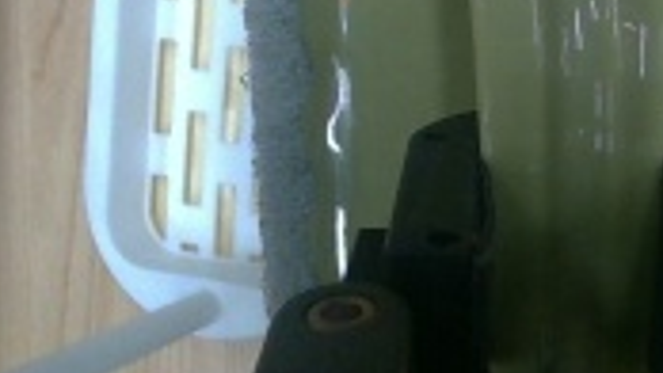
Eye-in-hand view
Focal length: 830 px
Point to the white rack. Answer in JSON.
Answer: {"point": [154, 47]}
Let me know whether pixel 211,20 is farther from the camera than 40 centimeters. Answer in JSON.
Answer: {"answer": false}
How far off is pixel 607,116 from whoever took this picture? Report lengths in centimetres. Answer in JSON.
Answer: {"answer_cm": 8.9}
